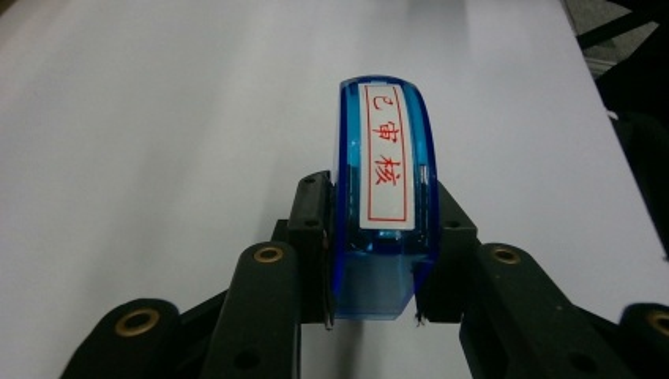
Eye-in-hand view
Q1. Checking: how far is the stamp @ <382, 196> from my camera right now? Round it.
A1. 8 cm.

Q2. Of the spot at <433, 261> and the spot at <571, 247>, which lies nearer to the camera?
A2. The spot at <433, 261>.

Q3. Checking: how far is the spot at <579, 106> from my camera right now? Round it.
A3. 19 cm.

